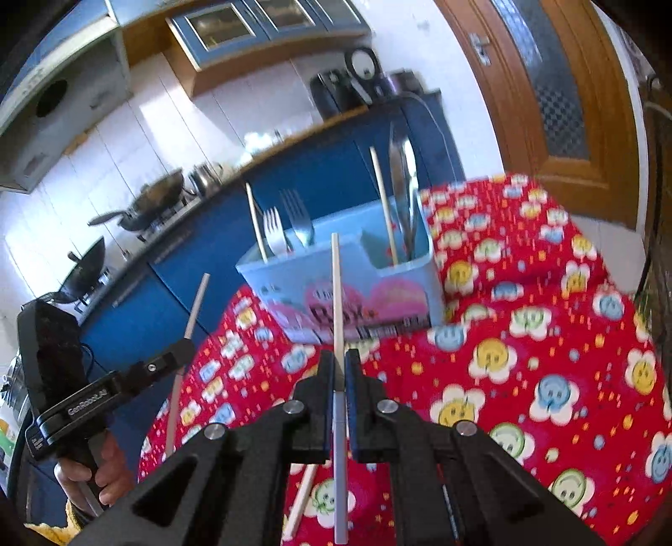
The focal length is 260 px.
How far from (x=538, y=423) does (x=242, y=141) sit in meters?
1.430

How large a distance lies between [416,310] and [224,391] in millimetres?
246

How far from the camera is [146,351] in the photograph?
25.25 inches

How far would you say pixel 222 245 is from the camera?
72.6 cm

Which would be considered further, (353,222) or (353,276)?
(353,222)

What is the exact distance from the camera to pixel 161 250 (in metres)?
0.618

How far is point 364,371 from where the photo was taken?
219mm

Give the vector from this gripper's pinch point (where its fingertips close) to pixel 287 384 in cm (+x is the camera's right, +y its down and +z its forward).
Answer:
(-5.2, 5.9, 12.1)

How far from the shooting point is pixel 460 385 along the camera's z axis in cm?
16.7

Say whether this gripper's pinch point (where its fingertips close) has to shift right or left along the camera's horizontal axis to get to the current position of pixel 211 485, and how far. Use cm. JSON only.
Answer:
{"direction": "left", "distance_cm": 3.3}

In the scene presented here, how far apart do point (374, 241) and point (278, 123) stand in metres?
1.298

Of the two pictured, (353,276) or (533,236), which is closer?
(353,276)

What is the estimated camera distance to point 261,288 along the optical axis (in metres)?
0.262

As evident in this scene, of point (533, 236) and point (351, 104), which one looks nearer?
point (533, 236)

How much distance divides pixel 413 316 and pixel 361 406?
15.6 centimetres

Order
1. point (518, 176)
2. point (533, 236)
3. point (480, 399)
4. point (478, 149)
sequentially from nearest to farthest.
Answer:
point (480, 399) < point (533, 236) < point (518, 176) < point (478, 149)

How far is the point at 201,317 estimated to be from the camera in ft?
2.423

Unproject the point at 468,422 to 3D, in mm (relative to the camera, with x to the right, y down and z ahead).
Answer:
(42, 42, 68)

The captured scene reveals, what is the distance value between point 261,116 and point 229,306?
1167 mm

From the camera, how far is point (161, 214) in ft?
2.499

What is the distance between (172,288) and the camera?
2.176ft

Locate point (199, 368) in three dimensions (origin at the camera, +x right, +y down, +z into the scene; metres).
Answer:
(-0.215, 0.120, 0.350)

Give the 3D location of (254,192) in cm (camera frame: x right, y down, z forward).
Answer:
(-25.9, -31.3, 73.8)

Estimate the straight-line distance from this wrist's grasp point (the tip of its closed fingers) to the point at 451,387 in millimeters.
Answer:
100

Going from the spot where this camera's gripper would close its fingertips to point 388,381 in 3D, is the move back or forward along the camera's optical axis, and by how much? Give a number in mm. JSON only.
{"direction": "forward", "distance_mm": 70}

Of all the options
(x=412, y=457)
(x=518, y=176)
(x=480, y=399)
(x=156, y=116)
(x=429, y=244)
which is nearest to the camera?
(x=412, y=457)

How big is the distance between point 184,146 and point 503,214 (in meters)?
1.298
